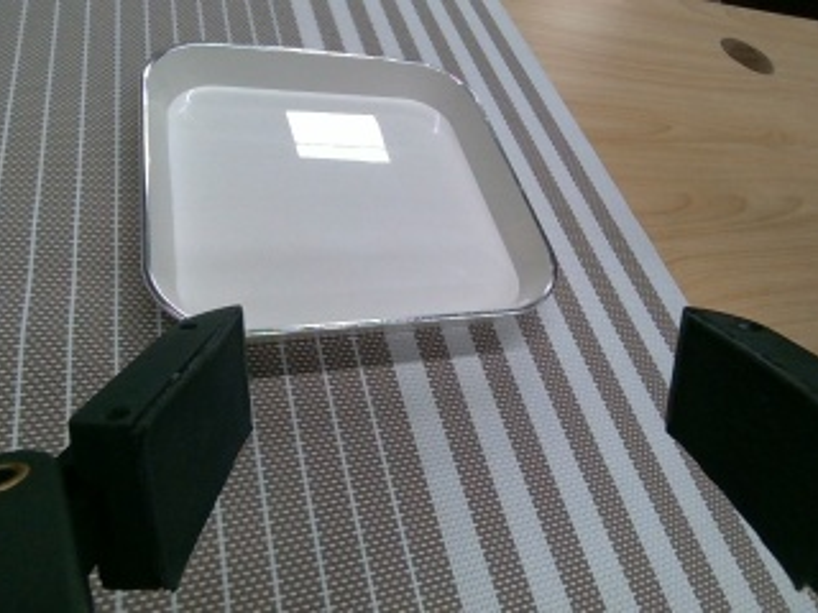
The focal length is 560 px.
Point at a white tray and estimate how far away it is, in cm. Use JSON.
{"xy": [331, 192], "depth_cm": 23.5}
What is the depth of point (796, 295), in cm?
28.7
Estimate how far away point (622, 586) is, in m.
0.175
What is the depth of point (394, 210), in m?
0.239
